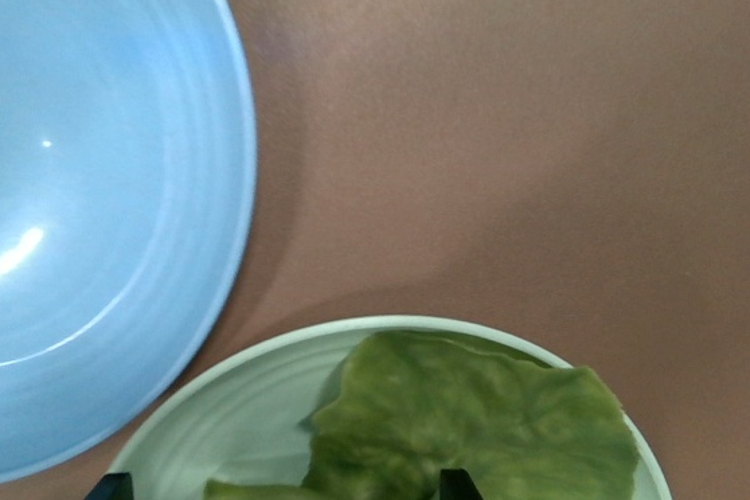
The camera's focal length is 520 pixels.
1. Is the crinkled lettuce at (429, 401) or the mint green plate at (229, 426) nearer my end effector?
mint green plate
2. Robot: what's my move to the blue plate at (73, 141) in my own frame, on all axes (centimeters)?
left by 6.5, then up by 10.5, then forward by 0.7
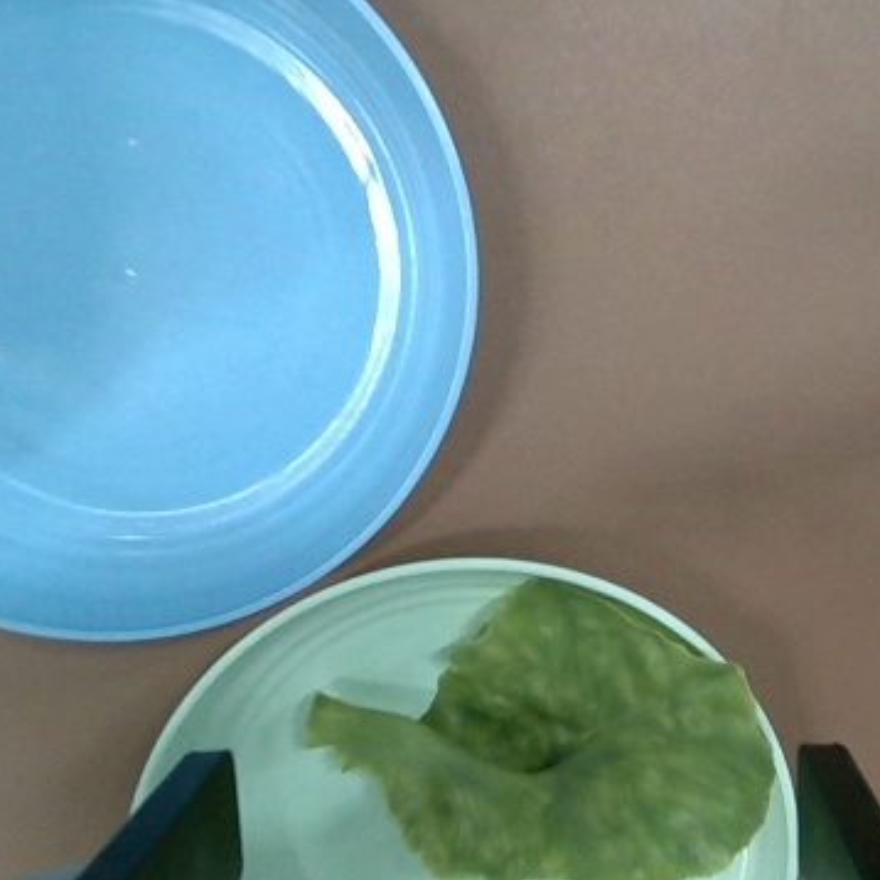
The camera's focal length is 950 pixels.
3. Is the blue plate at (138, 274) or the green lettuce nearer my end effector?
green lettuce
